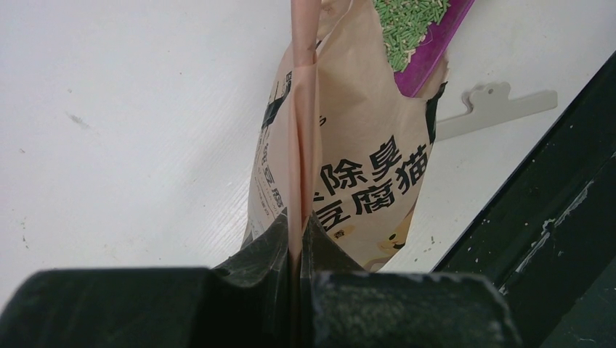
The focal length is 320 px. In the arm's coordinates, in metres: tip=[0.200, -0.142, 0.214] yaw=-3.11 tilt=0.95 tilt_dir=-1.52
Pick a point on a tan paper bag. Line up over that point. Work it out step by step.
Tan paper bag: pixel (347, 155)
Where the gripper would land: (316, 202)
Offset right in the image: about 0.022 m
Offset up in the image: about 0.028 m
Image right, in the arm's axes = (cos(yaw), sin(yaw)) = (cos(-3.11), sin(-3.11)) = (-1.000, -0.032)
Image up, in the arm's axes = (-sin(yaw), cos(yaw)) = (0.032, -1.000)
Move = offset right * image right + offset up * image up = 0.022 * (-1.000, -0.032) + 0.028 * (0.032, -1.000) = (-0.021, -0.029) m
Goal = tip + move = (0.200, -0.142) + (-0.021, -0.029) = (0.179, -0.171) m
Length of the move = sqrt((-0.021)^2 + (-0.029)^2) = 0.036 m
Lined up before the move (within 0.02 m)? 0.036 >= 0.02, so no
